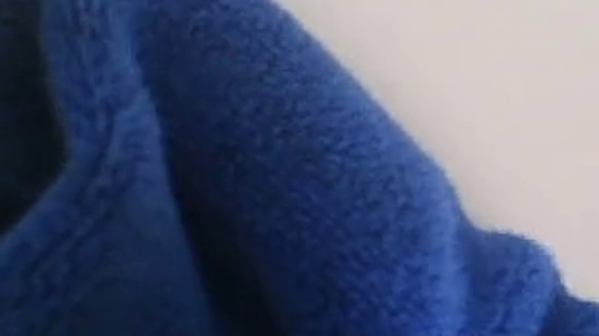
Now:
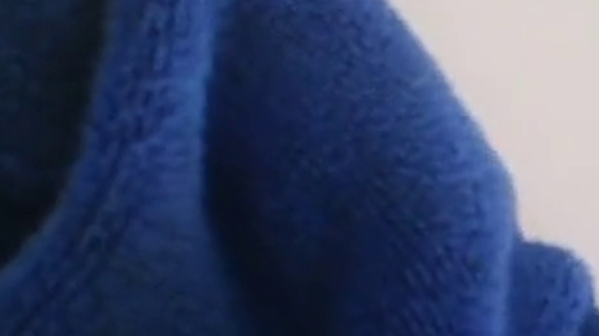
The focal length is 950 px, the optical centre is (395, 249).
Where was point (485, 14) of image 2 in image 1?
out of view
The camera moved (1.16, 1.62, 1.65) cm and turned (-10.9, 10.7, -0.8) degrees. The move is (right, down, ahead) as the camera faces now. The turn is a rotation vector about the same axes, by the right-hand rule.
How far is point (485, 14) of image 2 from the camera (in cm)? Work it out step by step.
Match in image 1: out of view, so can't triangulate
Depth by eye ≈ 14.4 cm
